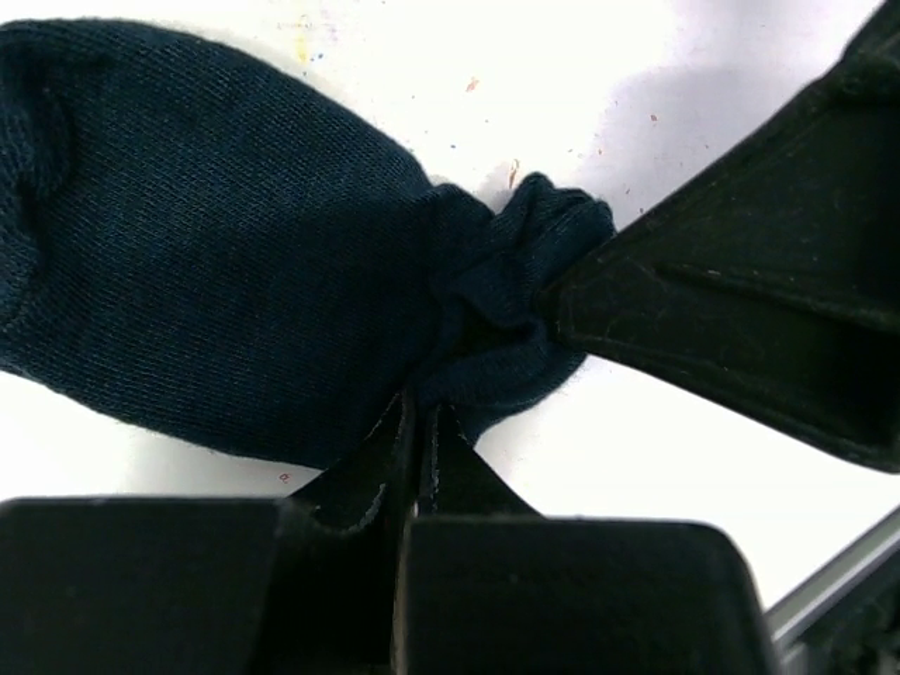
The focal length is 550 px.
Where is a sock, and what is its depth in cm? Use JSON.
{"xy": [235, 267], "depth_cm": 11.8}
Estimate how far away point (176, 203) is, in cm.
11.0
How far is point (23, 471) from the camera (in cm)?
11.4
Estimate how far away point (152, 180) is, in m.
0.108
